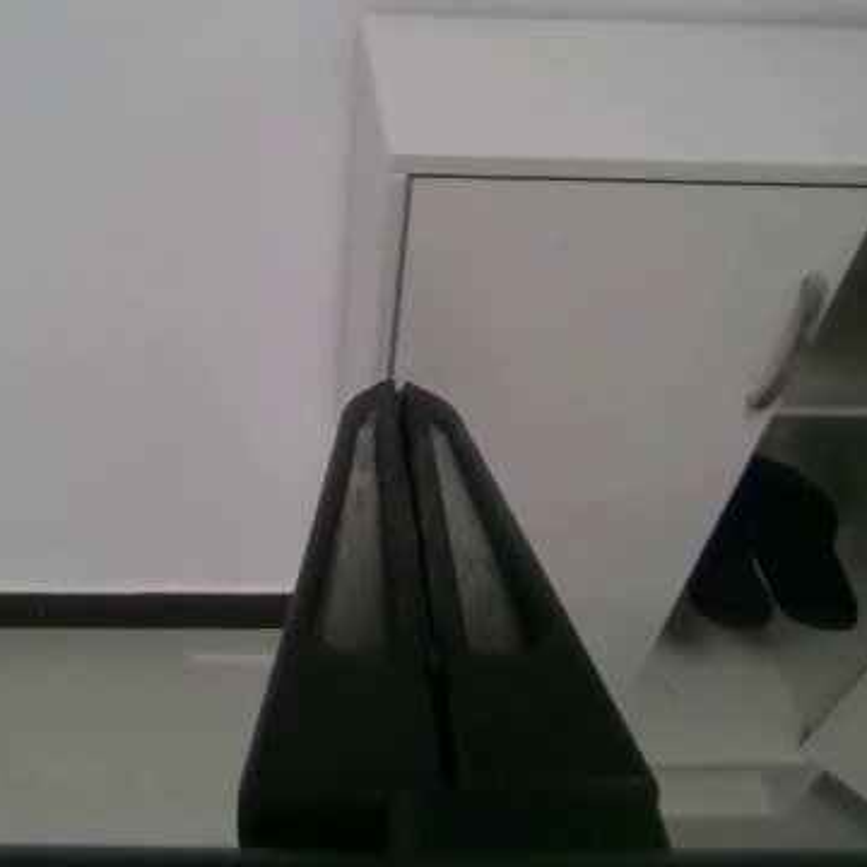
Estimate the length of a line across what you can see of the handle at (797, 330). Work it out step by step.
Actual span ≈ 10.1 cm
Edge pixels: (761, 410), (822, 277)
Span in the image = √((822 - 761)² + (410 - 277)²) = 146 px
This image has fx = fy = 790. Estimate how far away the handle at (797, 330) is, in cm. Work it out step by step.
Distance from the camera = focal length · actual span / span in the image = 790 · 10.1 / 146 = 54.7 cm
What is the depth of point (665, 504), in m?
0.623
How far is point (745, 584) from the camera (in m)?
0.811
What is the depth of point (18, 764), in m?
1.062
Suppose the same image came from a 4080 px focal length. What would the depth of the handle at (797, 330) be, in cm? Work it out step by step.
Distance from the camera = focal length · actual span / span in the image = 4080 · 10.1 / 146 = 282.2 cm
